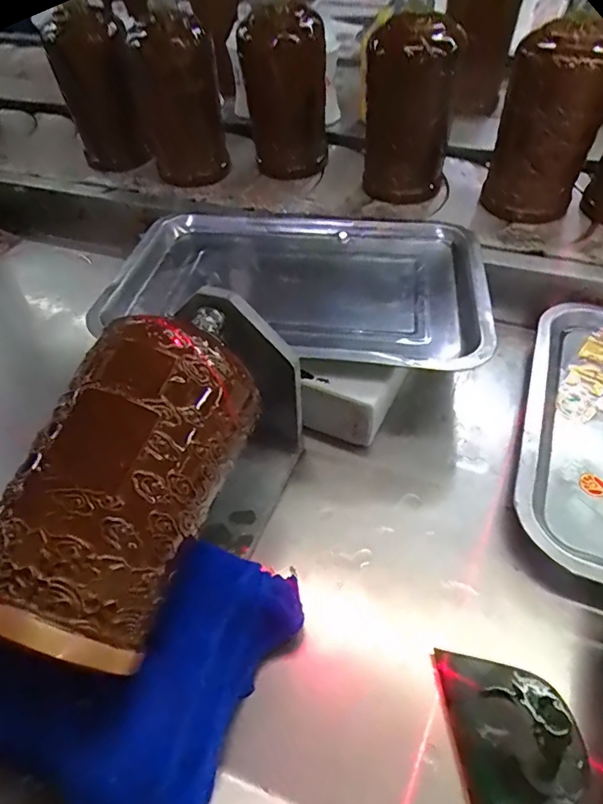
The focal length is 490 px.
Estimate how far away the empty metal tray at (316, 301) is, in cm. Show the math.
Opposite edges: (87, 312), (496, 327)
Actual size: about 34.9 cm
Size in the image = sqrt((496 - 87)^2 + (327 - 312)^2) = 409 px
Depth = focal length * actual size / size in the image = 490 * 34.9 / 409 = 41.8 cm
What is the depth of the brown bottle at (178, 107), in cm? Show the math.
Opposite edges: (159, 7), (200, 187)
Actual size: about 20.4 cm
Size in the image = sqrt((200 - 159)^2 + (187 - 7)^2) = 185 px
Depth = focal length * actual size / size in the image = 490 * 20.4 / 185 = 54.0 cm
